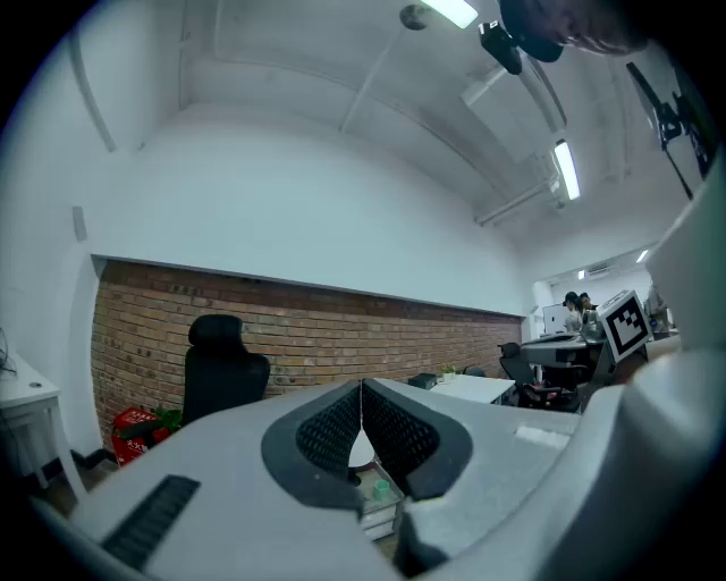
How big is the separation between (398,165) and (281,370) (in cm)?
232.6

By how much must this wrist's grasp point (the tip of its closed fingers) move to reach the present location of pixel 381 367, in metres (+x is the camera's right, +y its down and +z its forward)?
(0.136, 0.508, 1.112)

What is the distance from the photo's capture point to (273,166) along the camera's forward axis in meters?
1.05

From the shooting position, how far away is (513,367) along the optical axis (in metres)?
1.36

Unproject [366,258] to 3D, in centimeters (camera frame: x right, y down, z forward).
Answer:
(3.2, -24.2, 121.6)

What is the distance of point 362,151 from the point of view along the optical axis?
1537 mm

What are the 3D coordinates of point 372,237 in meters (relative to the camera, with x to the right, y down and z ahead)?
(0.078, -0.417, 1.287)

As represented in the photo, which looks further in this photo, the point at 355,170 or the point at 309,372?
the point at 355,170

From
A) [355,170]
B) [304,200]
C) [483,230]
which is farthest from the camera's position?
[483,230]

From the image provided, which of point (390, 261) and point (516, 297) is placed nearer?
point (390, 261)

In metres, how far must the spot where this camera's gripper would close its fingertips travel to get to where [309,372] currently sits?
1.05

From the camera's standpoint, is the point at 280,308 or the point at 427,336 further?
the point at 427,336

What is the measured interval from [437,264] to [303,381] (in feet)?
4.86

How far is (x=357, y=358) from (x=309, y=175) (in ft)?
4.70

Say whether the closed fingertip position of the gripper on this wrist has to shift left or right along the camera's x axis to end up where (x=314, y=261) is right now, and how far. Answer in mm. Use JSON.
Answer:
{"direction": "left", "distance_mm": 303}

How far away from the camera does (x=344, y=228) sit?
119.2 cm

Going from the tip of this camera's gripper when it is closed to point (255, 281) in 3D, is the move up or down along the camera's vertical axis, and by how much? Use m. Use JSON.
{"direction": "up", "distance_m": 0.116}

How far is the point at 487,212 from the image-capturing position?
96.93 inches

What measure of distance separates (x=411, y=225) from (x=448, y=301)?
2.623 ft

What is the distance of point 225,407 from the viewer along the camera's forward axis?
24.01 inches

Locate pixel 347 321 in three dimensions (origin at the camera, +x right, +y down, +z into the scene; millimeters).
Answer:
(-103, 209, 1191)

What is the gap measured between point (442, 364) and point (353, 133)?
2.68 meters

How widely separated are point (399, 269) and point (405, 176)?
123.9cm

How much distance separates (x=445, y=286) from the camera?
1.54m

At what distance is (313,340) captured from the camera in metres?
1.06

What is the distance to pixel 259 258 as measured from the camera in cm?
89.1

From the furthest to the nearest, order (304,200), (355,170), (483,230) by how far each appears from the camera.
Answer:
1. (483,230)
2. (355,170)
3. (304,200)
